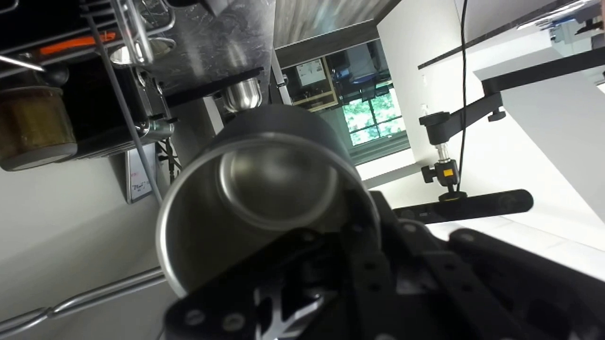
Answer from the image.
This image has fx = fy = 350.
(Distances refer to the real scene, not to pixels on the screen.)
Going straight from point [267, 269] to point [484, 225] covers 3.77 m.
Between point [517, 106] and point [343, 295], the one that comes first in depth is point [343, 295].
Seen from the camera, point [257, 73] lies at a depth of 1.41 m.
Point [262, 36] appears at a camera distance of 0.98 m.
